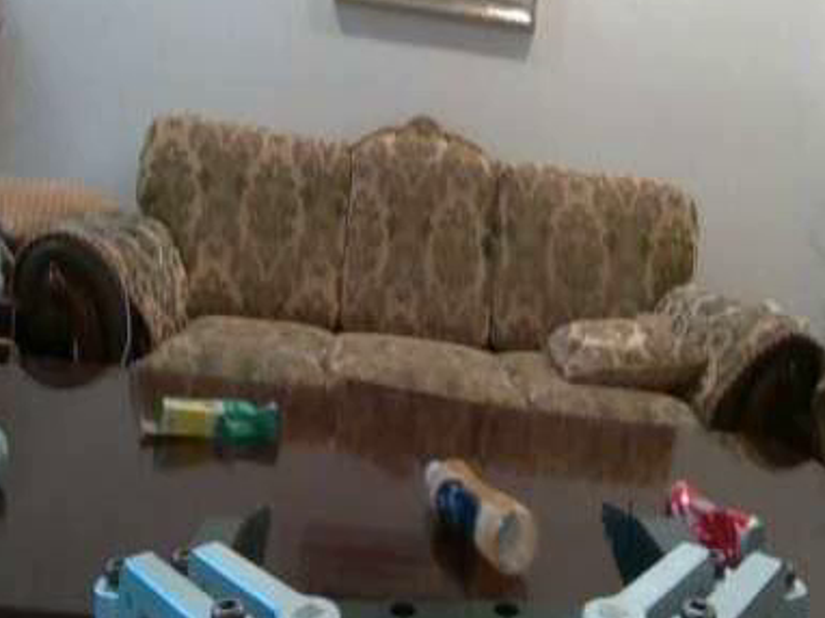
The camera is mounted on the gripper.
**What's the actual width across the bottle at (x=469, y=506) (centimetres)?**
7.3

